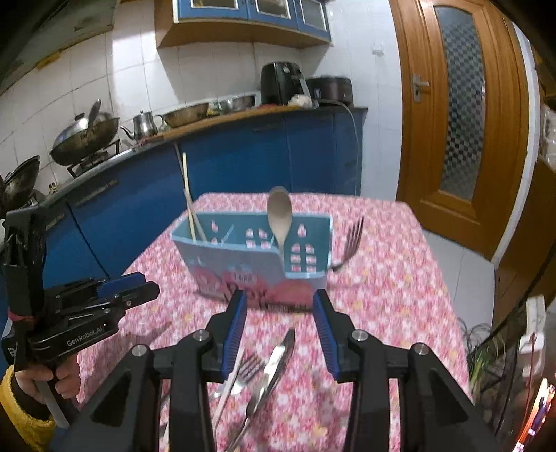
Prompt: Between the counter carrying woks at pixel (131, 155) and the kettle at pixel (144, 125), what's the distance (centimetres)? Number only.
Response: 46.6

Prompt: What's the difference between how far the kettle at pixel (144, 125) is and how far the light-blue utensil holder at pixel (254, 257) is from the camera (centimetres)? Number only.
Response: 52.2

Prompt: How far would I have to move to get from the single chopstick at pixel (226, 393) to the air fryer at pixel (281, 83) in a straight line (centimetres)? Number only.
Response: 125.0

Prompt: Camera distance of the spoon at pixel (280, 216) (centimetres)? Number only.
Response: 24.2

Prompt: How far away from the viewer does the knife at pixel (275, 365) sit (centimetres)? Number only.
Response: 20.7

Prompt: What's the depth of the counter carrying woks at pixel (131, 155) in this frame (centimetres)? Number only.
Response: 45.1

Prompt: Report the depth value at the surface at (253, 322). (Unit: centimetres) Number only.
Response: 25.7

